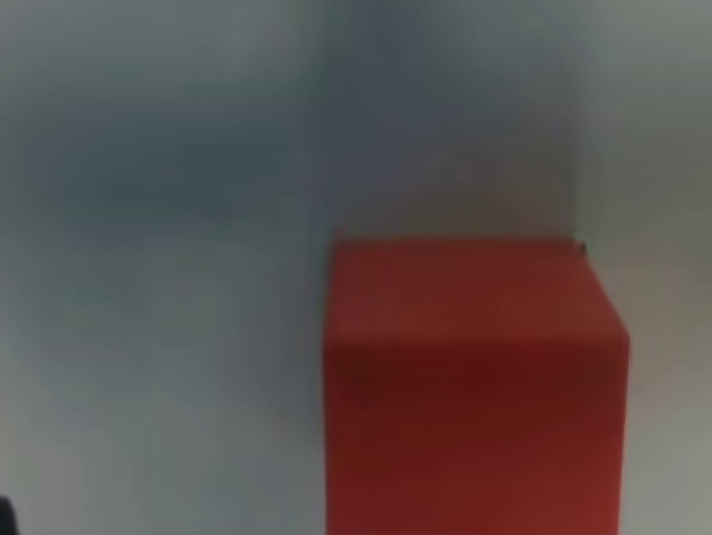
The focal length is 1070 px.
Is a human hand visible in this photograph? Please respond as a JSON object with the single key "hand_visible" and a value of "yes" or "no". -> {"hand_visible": "no"}
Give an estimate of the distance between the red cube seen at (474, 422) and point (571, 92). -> 2.8 in.
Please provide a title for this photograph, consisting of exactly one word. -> Cube
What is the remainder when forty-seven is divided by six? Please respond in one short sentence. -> The remainder is five.
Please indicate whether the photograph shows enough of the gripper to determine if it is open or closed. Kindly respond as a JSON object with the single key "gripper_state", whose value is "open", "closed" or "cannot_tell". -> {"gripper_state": "cannot_tell"}
